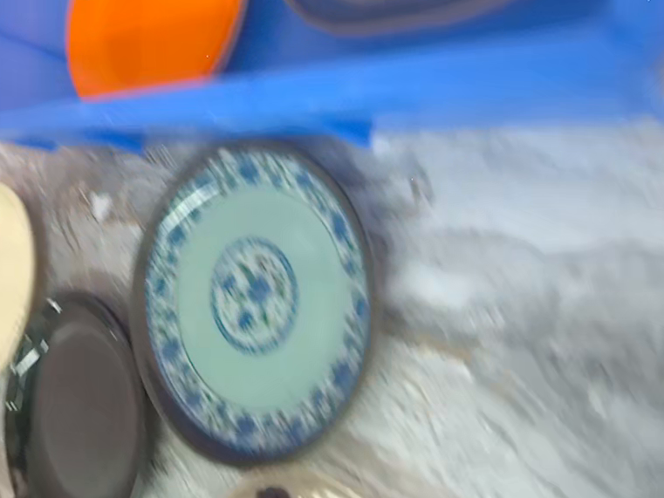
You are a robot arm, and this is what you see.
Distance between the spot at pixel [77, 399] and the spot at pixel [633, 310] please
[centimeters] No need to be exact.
approximately 29 cm
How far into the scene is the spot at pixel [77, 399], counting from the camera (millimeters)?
approximately 361 mm
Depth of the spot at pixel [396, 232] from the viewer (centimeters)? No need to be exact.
approximately 28 cm
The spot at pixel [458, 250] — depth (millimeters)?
approximately 265 mm
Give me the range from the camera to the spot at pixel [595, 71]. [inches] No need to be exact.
approximately 6 in
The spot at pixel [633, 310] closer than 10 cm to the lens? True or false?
false
